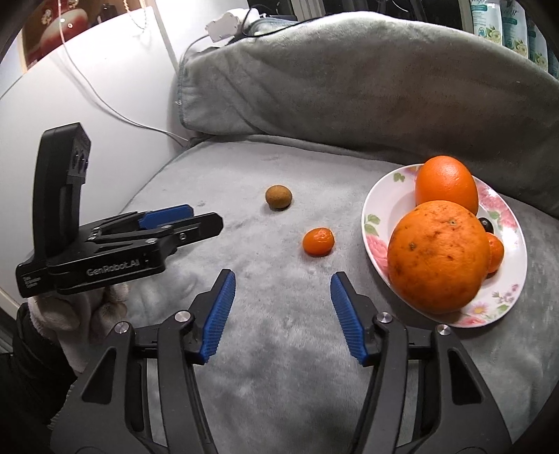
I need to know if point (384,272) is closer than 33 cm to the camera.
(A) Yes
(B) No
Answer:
(A)
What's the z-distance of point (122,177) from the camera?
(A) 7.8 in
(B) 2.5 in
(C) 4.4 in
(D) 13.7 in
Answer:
(D)
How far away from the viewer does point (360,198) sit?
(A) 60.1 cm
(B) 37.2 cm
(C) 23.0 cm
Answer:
(C)
